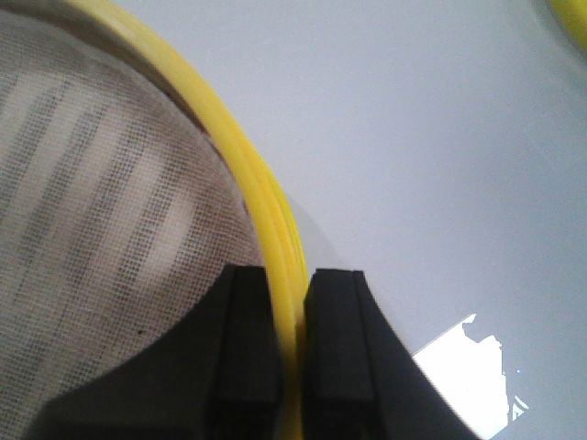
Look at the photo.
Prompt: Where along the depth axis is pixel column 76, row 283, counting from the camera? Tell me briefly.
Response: Pixel column 76, row 283 appears at a camera distance of 151 mm.

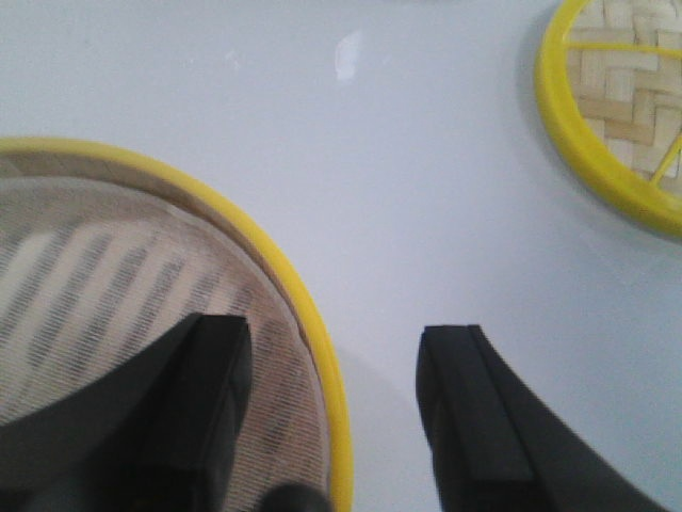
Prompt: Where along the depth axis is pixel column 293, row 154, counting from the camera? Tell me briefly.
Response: Pixel column 293, row 154 appears at a camera distance of 348 mm.

